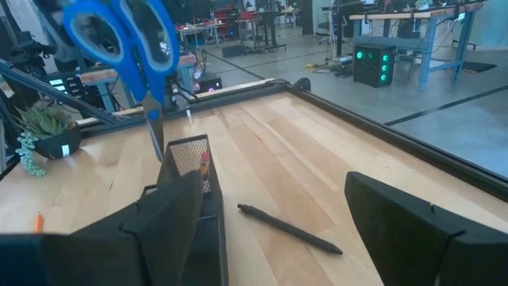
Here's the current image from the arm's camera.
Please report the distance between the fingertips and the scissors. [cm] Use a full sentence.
The distance from the fingertips to the scissors is 17.5cm.
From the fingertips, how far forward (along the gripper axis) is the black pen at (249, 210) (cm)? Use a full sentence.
The gripper's remaining advance to be level with the black pen is 19.7cm.
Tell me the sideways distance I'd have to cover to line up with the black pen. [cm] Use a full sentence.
Taken left-right from the claw, the black pen is located 1.8cm left.
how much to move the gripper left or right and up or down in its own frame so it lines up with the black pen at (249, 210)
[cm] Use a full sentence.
To center the black pen at (249, 210) on the tool axis, the gripper moves 1.8cm left and 15.2cm down.
